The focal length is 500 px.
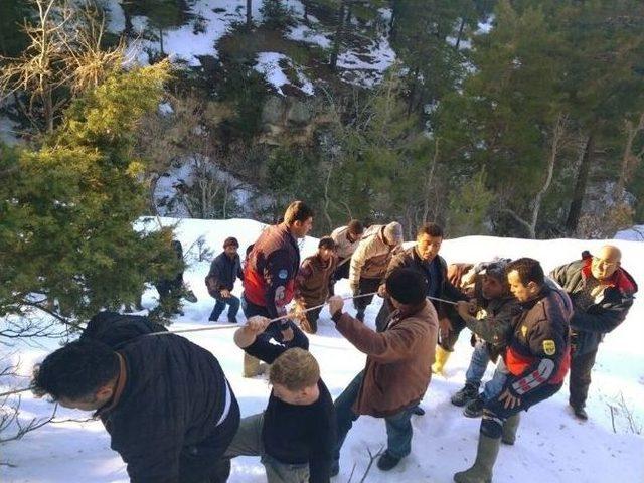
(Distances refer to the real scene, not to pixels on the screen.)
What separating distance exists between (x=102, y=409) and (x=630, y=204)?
26.5m

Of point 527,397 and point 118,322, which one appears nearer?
point 118,322

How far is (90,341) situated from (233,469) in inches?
73.1

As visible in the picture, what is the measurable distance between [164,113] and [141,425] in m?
21.7

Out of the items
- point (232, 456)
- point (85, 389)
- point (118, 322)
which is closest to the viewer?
point (85, 389)

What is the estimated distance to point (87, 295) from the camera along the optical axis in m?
4.49

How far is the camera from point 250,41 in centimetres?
2906

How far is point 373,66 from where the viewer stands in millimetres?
32094

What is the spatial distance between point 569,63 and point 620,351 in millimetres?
15502

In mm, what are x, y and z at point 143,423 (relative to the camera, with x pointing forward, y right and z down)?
(2117, -750, 763)

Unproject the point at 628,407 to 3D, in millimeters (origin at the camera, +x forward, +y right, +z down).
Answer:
(5496, 3342, 1806)

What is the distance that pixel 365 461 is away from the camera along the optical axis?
3.79 meters

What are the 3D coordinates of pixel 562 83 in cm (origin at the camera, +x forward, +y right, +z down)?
(1938, 927, -609)

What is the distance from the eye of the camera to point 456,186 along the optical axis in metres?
21.3

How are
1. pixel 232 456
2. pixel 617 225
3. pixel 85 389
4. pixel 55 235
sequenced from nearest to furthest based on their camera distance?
pixel 85 389, pixel 232 456, pixel 55 235, pixel 617 225

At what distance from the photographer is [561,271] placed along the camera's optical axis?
4.64 meters

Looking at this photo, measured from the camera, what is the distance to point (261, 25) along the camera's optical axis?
30.8 meters

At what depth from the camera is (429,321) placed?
3244 millimetres

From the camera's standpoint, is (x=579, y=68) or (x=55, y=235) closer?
(x=55, y=235)

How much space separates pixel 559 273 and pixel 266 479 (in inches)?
124

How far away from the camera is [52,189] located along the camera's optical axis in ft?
13.0

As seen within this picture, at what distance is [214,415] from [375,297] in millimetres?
6169

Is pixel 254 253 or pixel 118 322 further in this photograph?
pixel 254 253
